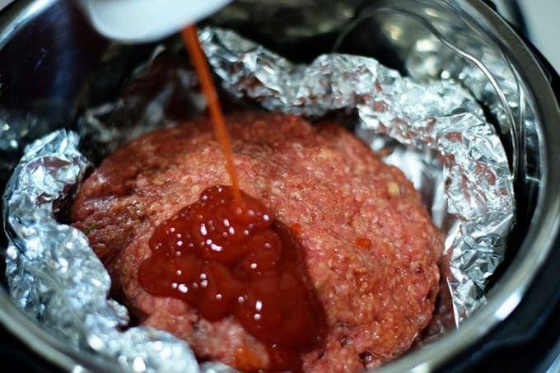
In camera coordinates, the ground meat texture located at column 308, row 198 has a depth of 45.4 centimetres.
